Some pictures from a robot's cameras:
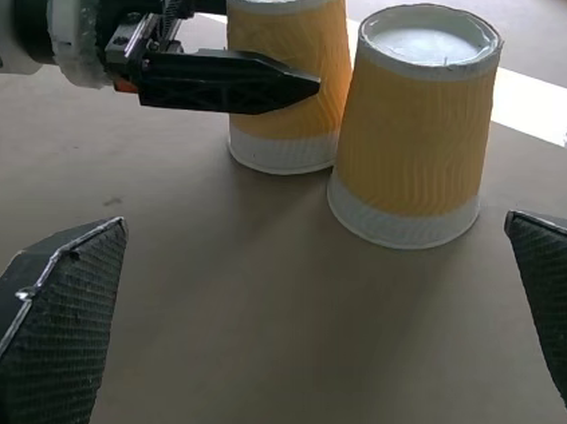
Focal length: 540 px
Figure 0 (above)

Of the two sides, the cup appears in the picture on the right.
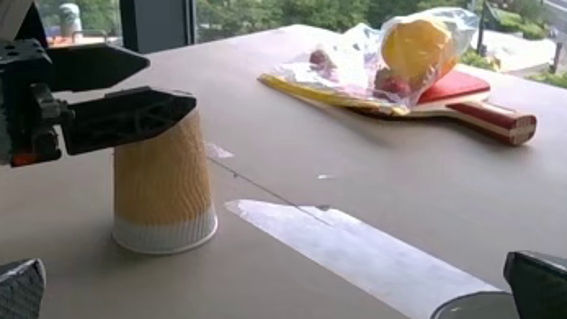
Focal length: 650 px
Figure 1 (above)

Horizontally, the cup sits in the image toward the left.
